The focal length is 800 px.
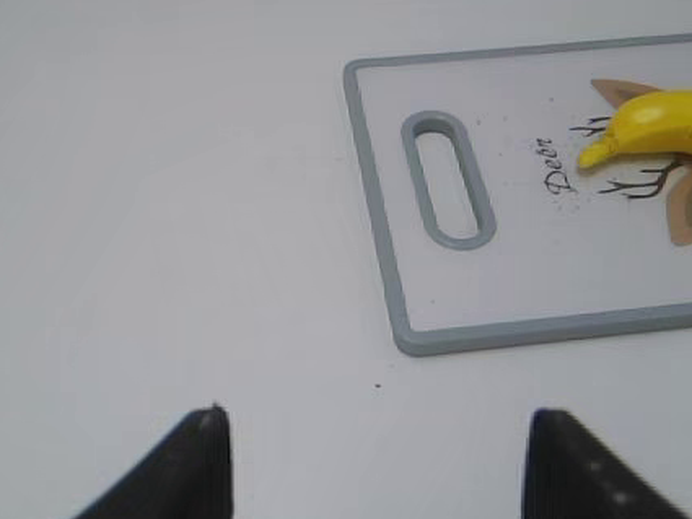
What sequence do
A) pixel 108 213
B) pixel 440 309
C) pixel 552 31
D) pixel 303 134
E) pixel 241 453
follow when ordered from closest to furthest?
pixel 241 453
pixel 440 309
pixel 108 213
pixel 303 134
pixel 552 31

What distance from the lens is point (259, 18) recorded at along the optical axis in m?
0.576

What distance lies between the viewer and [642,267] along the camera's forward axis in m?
0.423

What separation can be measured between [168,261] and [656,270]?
10.31 inches

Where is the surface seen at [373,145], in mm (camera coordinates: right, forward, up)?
(17, 484, 69)

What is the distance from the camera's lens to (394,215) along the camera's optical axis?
0.448 m

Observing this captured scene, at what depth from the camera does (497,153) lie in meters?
0.478

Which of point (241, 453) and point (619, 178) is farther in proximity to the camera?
point (619, 178)

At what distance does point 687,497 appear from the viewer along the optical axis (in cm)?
35.1

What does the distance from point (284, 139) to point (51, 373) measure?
197 millimetres

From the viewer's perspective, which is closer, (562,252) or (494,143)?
(562,252)

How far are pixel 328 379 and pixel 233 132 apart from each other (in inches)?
7.40

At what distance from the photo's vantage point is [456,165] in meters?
0.478

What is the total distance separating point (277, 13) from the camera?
22.85 inches

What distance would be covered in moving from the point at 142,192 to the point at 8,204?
0.244 ft

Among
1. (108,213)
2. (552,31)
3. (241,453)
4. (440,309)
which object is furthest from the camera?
(552,31)

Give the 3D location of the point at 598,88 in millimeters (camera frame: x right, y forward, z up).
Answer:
(163, 516, 111)

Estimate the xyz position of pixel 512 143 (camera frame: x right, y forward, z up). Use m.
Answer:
(0.101, 0.483, 0.070)

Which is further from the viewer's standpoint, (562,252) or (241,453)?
(562,252)

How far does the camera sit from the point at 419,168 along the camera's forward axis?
470mm

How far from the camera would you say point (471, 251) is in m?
0.431

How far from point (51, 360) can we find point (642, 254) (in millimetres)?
310

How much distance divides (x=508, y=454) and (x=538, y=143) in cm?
20.4
